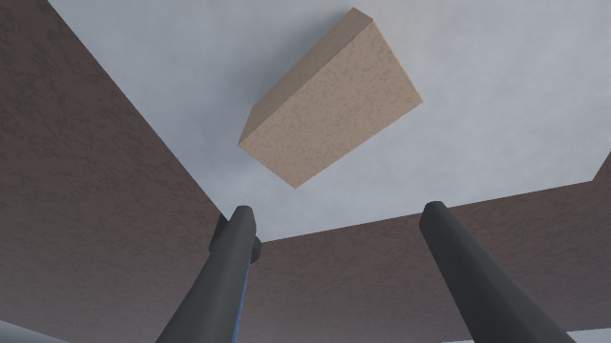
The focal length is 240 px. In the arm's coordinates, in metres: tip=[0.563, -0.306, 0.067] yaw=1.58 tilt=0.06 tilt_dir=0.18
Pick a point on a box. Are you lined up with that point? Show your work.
Box: at (329, 102)
Where the gripper would land: (323, 112)
Gap right in the picture ≈ 0.004 m
Gap up in the picture ≈ 0.008 m
Picture right, in the arm's axes = (cos(yaw), sin(yaw)) = (cos(1.58), sin(1.58)) = (-0.009, 1.000)
Picture up, in the arm's axes = (-sin(yaw), cos(yaw)) = (-1.000, -0.009)
Move = gap right · picture right + gap up · picture up = 0.004 · (-0.009, 1.000) + 0.008 · (-1.000, -0.009) = (-0.008, 0.004) m
Goal = tip + move = (0.563, -0.306) + (-0.008, 0.004) = (0.555, -0.302) m
Length of the move = √((-0.008)² + 0.004²) = 0.009 m
Lined up (within 0.02 m)? 0.009 < 0.02, so yes
